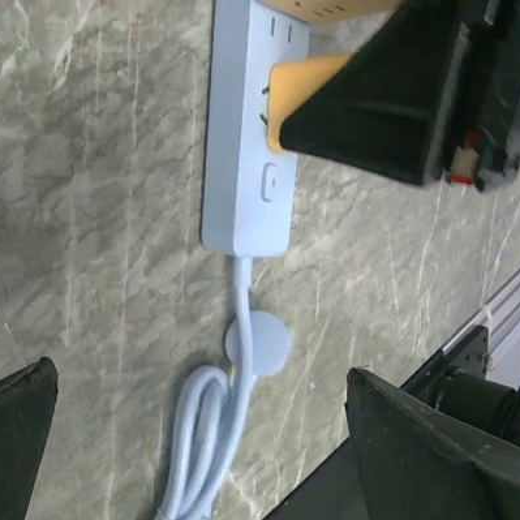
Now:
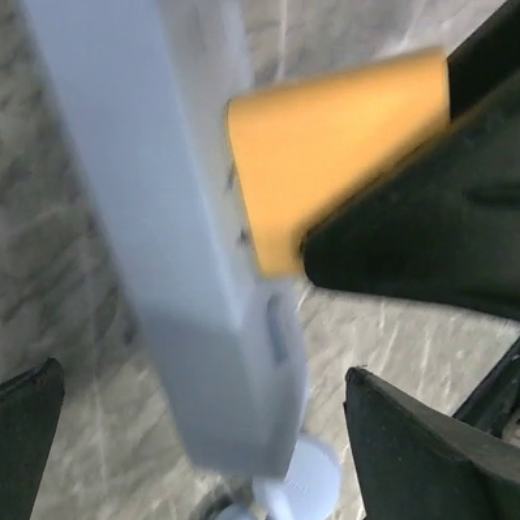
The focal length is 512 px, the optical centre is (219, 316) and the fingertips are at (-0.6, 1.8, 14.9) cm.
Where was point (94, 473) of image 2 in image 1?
[114, 365]
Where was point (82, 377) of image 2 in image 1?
[116, 291]
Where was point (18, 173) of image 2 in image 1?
[100, 154]
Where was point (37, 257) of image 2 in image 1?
[102, 205]
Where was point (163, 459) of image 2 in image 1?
[159, 369]
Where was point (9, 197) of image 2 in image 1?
[93, 166]
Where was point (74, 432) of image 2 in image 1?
[106, 329]
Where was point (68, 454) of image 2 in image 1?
[100, 344]
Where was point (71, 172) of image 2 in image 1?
[127, 159]
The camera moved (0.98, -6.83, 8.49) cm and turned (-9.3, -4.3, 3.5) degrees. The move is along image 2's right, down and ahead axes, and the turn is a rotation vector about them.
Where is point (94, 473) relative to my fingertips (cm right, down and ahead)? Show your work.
In image 1: (114, 365)
Lens distortion: small
Without the rotation = (114, 365) rotated by (9.3, 4.3, -3.5) degrees = (154, 287)
Parallax in y = 287 - 473 = -186 px
Pixels from centre = 287 - 316 = -29 px
Depth = (focal length * move down - pixels from centre * move ahead) / parallax = (512 * (-6.83) - (-29) * 8.49) / (-186) = (-3496.96 - (-246.21)) / (-186) = -3250.75 / (-186) = 17.5 cm
Right of the camera = (x - centre x) * depth / focal length = (94 - 219) * 17.5 / 512 = -4.3 cm
Down from the camera = (y - centre y) * depth / focal length = (473 - 316) * 17.5 / 512 = 5.4 cm
From the fingertips = (right, down, depth) - fingertips = (-4.3, 5.4, 17.5) - (-0.6, 1.8, 14.9) = (-3.7, 3.6, 2.6) cm
Between the fingers? no
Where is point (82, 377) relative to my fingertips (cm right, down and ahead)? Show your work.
In image 1: (116, 291)
Lens distortion: small
Without the rotation = (116, 291) rotated by (9.3, 4.3, -3.5) degrees = (150, 212)
Parallax in y = 212 - 377 = -165 px
Pixels from centre = 212 - 316 = -104 px
Depth = (focal length * move down - pixels from centre * move ahead) / parallax = (512 * (-6.83) - (-104) * 8.49) / (-165) = (-3496.96 - (-882.96)) / (-165) = -2614 / (-165) = 15.8 cm
Right of the camera = (x - centre x) * depth / focal length = (82 - 219) * 15.8 / 512 = -4.2 cm
Down from the camera = (y - centre y) * depth / focal length = (377 - 316) * 15.8 / 512 = 1.9 cm
From the fingertips = (right, down, depth) - fingertips = (-4.2, 1.9, 15.8) - (-0.6, 1.8, 14.9) = (-3.6, 0.1, 0.9) cm
Between the fingers? maybe
